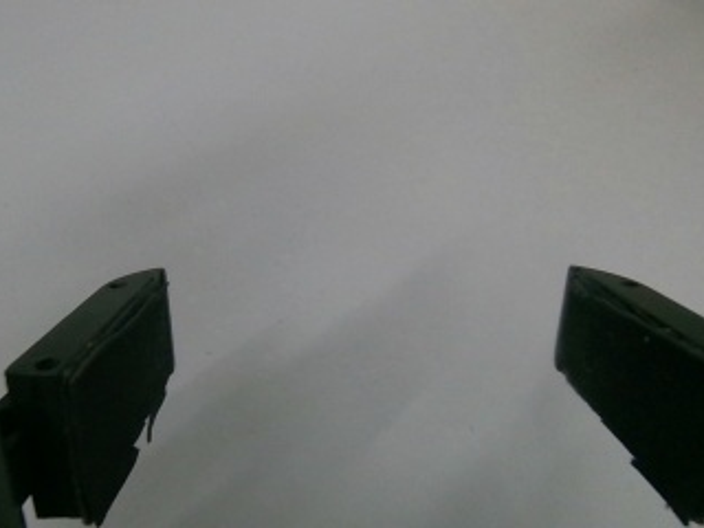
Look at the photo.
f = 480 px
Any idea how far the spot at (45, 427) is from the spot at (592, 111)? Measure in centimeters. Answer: ~20 cm
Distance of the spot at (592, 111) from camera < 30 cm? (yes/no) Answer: Yes.
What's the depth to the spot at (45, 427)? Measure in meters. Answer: Maybe 0.06 m.
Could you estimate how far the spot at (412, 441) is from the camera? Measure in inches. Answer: The camera is 5 in from the spot at (412, 441).
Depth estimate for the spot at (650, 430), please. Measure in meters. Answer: Looks like 0.08 m.
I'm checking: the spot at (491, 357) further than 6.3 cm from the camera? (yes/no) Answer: Yes.
